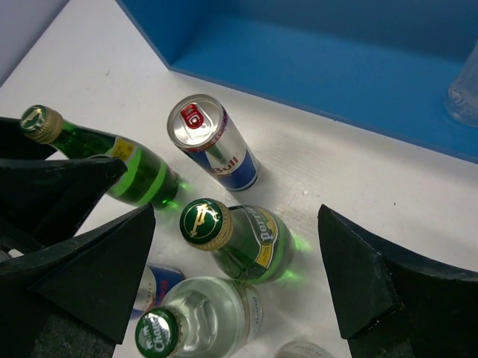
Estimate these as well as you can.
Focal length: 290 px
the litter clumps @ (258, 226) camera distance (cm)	not in frame
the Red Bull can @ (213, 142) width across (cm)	5.0
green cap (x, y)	(156, 333)
